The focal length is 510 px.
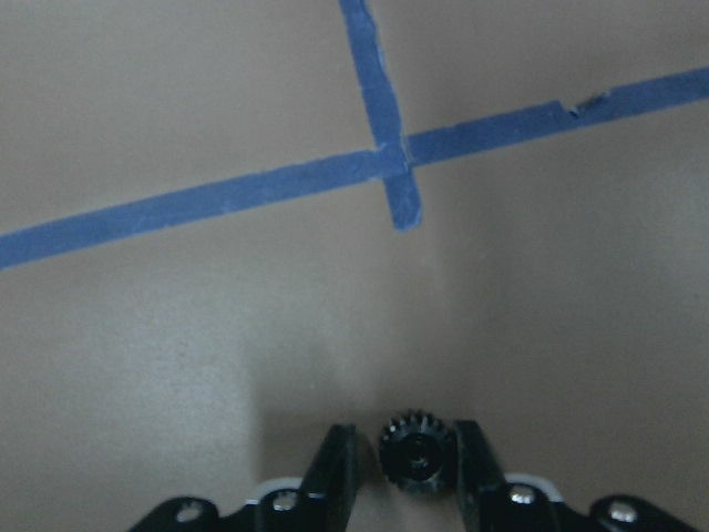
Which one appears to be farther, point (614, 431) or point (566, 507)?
point (614, 431)

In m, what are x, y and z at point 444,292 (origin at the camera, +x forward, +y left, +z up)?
(0.156, -0.027, -0.007)

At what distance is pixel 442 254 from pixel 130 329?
0.317 ft

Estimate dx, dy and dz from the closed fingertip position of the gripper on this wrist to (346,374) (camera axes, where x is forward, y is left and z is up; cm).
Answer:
(-0.5, 1.6, 2.5)

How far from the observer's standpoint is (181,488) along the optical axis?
0.15 metres

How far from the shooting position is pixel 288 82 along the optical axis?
156 mm

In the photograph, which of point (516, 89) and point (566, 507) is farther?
point (516, 89)

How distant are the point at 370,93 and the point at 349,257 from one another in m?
0.05

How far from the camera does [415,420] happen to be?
5.97 inches

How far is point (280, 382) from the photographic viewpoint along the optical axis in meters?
0.15

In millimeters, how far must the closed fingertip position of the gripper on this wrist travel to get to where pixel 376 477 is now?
11

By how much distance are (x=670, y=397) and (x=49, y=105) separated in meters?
0.21

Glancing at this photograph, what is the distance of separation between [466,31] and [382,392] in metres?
0.11

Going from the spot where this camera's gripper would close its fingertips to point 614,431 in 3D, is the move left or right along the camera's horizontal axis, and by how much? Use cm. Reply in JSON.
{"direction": "right", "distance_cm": 6.6}

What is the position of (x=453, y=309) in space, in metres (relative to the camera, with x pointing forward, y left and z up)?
(0.156, -0.029, -0.013)

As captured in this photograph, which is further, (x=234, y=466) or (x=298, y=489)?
(x=234, y=466)

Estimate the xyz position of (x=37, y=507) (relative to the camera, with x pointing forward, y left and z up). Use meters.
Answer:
(0.152, 0.095, -0.071)

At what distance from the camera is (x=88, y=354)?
0.15 m

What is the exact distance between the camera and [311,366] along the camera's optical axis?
155 millimetres

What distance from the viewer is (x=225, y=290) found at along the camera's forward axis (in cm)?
15.5

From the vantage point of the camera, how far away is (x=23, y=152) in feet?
0.51

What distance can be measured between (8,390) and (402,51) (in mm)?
157

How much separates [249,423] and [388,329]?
0.05m

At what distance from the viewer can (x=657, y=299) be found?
0.16 m
